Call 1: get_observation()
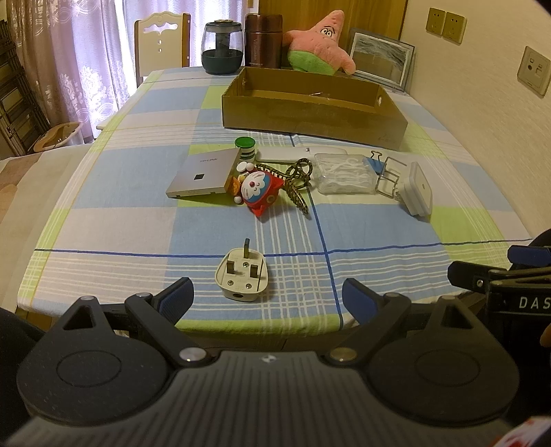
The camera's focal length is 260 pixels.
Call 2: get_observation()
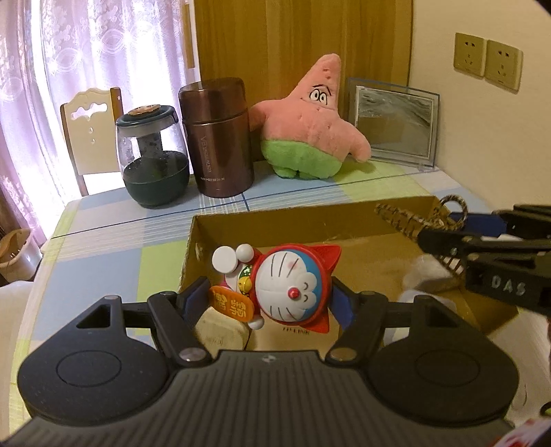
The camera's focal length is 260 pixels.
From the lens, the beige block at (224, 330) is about 21 cm away.
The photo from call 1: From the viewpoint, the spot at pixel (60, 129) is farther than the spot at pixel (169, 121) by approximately 96 cm.
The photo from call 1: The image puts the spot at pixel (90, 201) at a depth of 30 cm.
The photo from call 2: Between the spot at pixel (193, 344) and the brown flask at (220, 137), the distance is 36 cm.
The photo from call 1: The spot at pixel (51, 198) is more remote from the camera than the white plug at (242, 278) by 42 cm.
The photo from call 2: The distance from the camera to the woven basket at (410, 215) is 18 cm.
